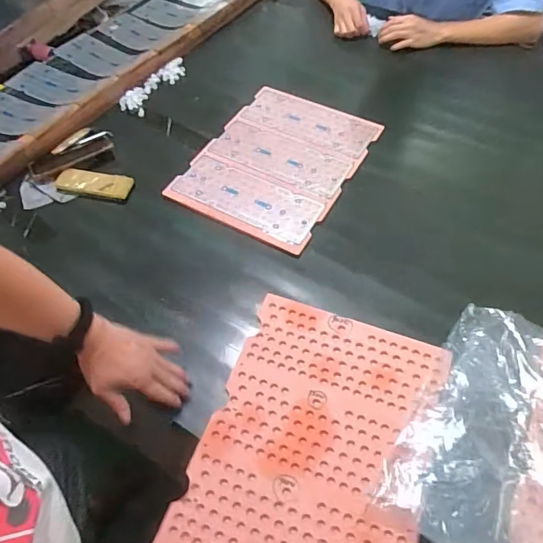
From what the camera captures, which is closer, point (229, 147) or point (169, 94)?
point (229, 147)

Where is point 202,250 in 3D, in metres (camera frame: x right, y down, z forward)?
(-0.118, -0.036, 0.786)

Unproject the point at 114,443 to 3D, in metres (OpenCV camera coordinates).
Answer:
(-0.423, 0.464, 1.246)

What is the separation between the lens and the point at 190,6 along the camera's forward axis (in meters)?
1.232

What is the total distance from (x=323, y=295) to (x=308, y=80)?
56.2 centimetres

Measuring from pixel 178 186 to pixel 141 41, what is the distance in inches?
20.10

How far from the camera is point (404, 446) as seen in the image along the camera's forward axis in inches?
23.24

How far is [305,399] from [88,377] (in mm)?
284

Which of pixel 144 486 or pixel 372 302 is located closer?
pixel 372 302

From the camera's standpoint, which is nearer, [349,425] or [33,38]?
[349,425]

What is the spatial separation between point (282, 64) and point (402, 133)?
335mm

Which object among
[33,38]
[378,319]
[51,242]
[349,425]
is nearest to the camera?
[349,425]

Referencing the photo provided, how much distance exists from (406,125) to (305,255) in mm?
408

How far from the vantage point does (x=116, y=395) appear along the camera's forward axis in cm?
58.2

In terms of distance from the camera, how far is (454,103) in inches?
39.67

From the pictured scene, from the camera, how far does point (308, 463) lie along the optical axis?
0.596 meters

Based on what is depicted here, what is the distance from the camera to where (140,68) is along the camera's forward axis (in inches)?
40.77

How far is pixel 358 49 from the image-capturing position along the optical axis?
1.127 m

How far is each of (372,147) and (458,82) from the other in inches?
13.02

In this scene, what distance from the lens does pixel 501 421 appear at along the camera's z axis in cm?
60.0

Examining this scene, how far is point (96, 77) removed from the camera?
3.426 feet

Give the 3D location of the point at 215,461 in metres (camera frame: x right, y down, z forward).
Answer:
(-0.072, 0.246, 0.600)

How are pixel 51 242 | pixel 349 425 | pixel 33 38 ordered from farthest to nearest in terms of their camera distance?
1. pixel 33 38
2. pixel 51 242
3. pixel 349 425
